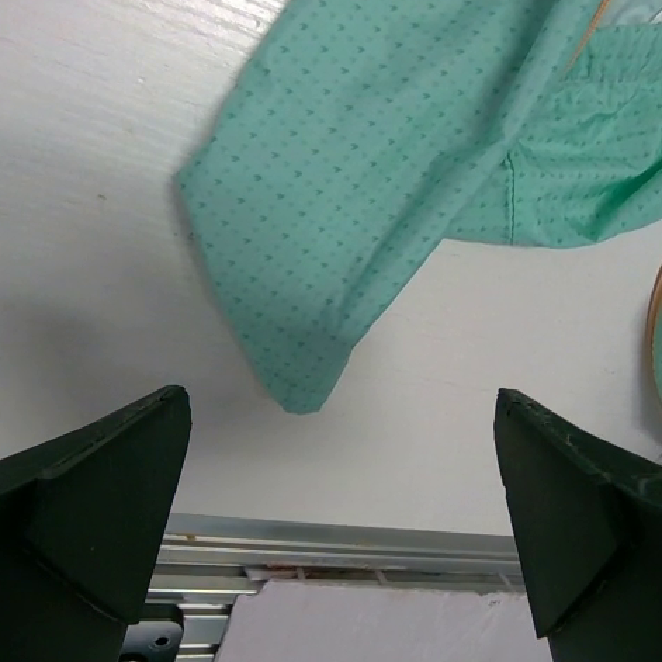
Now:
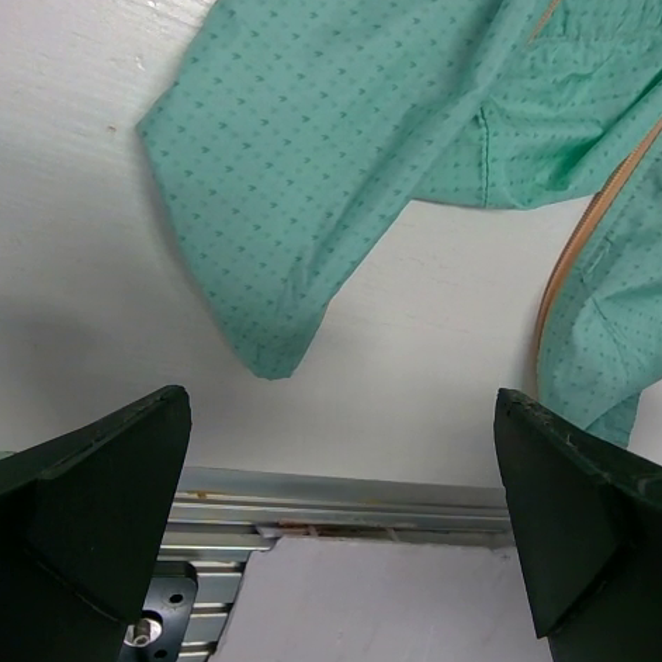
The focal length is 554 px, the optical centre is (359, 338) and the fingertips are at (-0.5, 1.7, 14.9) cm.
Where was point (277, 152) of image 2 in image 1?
[309, 202]
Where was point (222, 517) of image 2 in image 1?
[210, 559]
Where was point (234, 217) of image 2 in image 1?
[267, 263]
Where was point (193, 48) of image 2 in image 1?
[229, 104]
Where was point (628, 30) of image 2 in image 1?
[652, 69]
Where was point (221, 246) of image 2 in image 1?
[254, 291]
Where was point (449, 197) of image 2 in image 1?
[475, 236]
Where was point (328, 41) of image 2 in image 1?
[358, 95]
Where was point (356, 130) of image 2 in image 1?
[385, 177]
